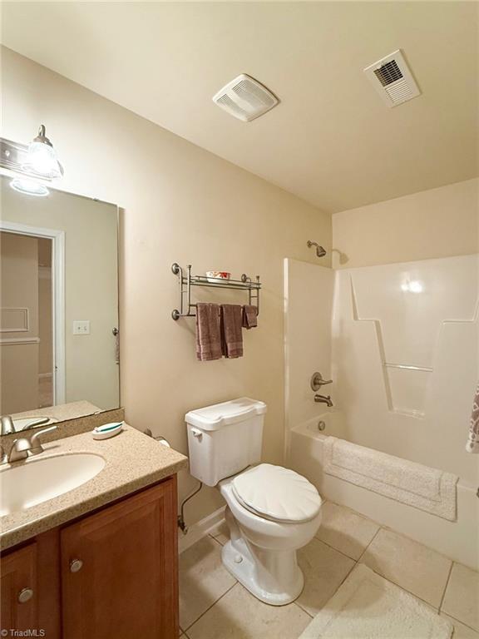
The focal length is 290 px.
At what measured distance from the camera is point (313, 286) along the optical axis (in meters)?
2.63

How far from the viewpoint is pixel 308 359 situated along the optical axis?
2.58 m

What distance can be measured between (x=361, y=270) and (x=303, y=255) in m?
0.59

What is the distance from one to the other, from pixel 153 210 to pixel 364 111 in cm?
123

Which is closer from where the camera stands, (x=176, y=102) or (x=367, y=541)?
(x=176, y=102)

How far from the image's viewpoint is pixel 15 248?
118 centimetres

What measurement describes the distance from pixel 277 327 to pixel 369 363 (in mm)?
964

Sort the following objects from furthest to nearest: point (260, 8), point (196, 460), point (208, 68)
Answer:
1. point (196, 460)
2. point (208, 68)
3. point (260, 8)

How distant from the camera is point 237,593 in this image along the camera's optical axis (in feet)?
4.76

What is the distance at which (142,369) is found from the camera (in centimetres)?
155

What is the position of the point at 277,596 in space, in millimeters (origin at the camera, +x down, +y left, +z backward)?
(1350, -184, -1402)

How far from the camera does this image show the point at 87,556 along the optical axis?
0.84 metres

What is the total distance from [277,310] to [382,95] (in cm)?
143

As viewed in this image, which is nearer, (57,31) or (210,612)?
(57,31)

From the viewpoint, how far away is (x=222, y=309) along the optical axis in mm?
1785

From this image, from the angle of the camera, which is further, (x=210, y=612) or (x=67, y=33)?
(x=210, y=612)

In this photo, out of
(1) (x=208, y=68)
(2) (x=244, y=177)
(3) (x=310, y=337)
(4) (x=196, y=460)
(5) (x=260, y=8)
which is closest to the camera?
(5) (x=260, y=8)

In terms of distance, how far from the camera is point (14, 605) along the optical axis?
2.36 ft

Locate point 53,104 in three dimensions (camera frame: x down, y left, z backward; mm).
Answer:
(-944, 816, -1265)

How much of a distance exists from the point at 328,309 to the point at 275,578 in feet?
6.82

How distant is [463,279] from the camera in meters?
2.17

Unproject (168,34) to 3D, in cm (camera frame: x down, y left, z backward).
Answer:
(-110, 27, -111)

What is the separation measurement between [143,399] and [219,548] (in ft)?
3.39
